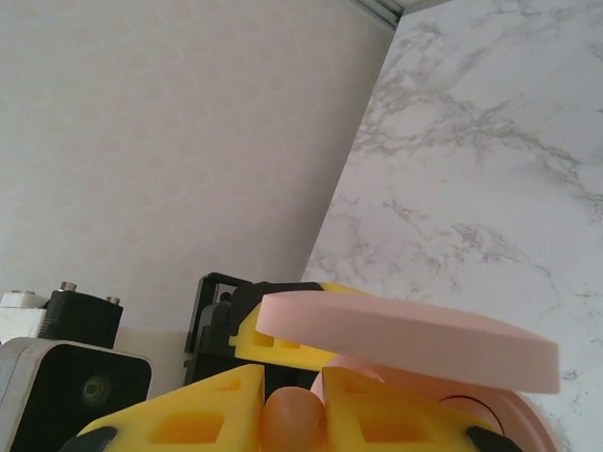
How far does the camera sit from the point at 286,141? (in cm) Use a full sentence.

From the viewpoint of this photo, the point at 286,141 is 75.6 cm away.

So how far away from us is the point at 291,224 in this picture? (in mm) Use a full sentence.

The distance between the lens and the point at 291,224 is 795 mm.

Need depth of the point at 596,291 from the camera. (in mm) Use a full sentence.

The estimated depth of the point at 596,291 from the camera is 358 mm.

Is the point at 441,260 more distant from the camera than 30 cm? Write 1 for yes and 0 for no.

1

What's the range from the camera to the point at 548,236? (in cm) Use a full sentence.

In this image, the depth of the point at 548,236 is roughly 40.5 cm.

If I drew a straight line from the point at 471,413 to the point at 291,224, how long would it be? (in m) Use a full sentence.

The straight-line distance between the point at 471,413 and the point at 291,224 is 0.716 m.

